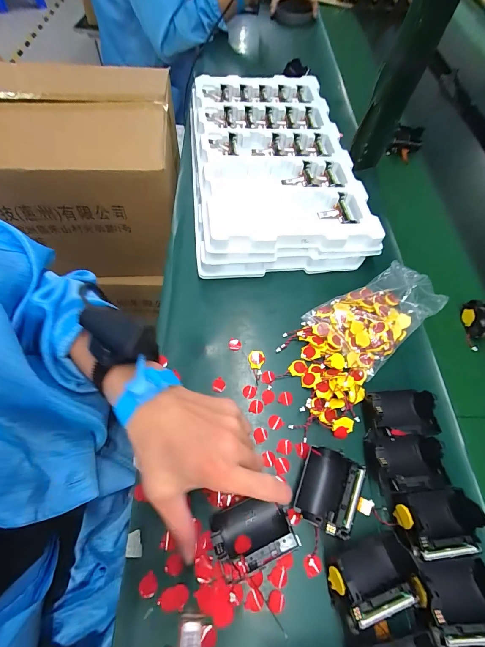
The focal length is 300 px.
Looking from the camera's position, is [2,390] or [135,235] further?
[135,235]

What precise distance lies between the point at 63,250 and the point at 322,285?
1.654 feet

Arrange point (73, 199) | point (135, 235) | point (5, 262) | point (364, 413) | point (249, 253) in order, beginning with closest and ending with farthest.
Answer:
point (5, 262)
point (364, 413)
point (249, 253)
point (73, 199)
point (135, 235)

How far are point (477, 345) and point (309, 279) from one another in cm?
24.5

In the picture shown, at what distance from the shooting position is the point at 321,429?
13.65 inches

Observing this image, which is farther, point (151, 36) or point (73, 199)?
point (151, 36)

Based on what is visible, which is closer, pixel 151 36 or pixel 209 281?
pixel 209 281

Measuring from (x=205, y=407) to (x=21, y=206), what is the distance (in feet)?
1.576

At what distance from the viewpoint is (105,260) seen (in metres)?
0.632

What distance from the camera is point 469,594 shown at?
0.889ft

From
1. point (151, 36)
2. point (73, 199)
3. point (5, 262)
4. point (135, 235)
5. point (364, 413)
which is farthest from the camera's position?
point (151, 36)

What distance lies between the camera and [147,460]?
9.75 inches

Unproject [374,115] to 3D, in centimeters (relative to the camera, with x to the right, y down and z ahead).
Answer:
(19.9, -31.5, 45.9)

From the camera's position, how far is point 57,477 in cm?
27.8

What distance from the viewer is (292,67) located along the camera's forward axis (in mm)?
624

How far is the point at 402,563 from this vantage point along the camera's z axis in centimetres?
27.9

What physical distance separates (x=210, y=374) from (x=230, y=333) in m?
0.062

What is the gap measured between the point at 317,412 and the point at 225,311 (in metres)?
0.175

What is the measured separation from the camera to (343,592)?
0.257 m

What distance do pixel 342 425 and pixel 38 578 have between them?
0.312 metres

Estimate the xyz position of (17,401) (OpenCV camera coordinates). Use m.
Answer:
(-0.190, 0.066, 0.255)

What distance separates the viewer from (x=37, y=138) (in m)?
0.544

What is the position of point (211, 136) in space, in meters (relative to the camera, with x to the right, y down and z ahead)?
(-0.051, -0.309, 0.502)
